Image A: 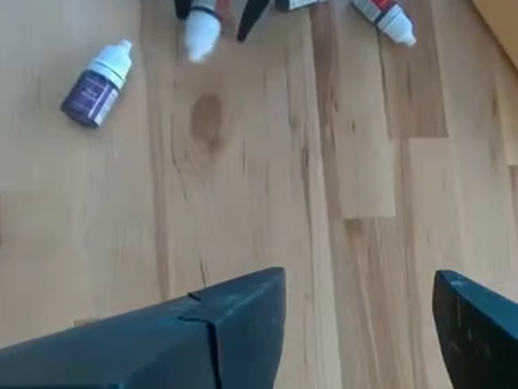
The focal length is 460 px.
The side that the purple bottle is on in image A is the left.
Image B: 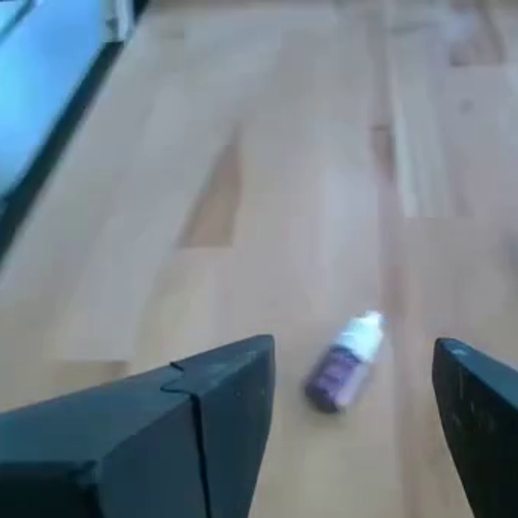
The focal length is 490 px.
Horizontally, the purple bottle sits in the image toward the right.
